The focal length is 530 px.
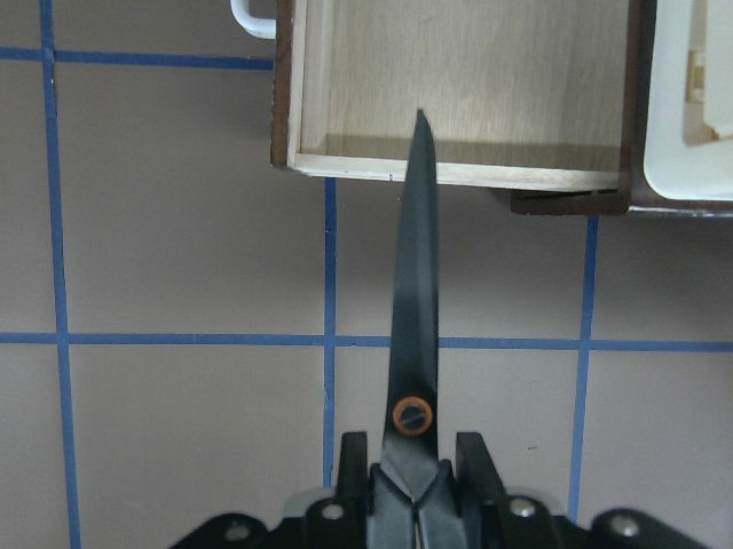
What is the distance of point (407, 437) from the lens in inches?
5.55

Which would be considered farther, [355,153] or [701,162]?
[355,153]

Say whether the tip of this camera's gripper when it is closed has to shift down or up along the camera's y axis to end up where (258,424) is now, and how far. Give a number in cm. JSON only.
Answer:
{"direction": "down", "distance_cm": 8.3}

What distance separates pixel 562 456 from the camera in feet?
1.681

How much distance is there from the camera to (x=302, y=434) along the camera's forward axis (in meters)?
0.498

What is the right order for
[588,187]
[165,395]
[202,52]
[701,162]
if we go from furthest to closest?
[165,395]
[202,52]
[588,187]
[701,162]

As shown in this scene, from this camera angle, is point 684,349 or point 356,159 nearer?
point 356,159

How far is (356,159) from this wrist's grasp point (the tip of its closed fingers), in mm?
194

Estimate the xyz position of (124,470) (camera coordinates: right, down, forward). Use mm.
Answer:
(-232, 185, 495)

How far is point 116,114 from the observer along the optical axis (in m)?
0.454

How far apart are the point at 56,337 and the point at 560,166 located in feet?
1.466

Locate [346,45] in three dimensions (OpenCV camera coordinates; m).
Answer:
(-0.016, -0.150, 0.348)

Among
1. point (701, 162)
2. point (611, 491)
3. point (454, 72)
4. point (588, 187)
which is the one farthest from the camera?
point (611, 491)

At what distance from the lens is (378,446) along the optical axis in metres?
0.503

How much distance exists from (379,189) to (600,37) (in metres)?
0.208

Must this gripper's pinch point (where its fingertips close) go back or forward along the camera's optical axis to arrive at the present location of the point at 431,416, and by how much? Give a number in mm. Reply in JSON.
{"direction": "back", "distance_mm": 20}

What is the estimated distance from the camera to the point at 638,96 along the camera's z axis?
10.46 inches

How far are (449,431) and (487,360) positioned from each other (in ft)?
0.254

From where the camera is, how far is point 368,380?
1.622ft

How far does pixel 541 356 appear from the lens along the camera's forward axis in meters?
0.498

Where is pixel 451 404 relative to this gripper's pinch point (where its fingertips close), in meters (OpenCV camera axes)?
(0.064, 0.065, 0.340)

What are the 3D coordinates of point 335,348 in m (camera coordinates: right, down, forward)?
(-0.034, 0.069, 0.489)

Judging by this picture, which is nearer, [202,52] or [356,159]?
[356,159]

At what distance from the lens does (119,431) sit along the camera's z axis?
49.1cm

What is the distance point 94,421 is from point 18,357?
0.088 meters

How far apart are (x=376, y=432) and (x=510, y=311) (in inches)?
6.69

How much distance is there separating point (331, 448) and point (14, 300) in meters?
0.316
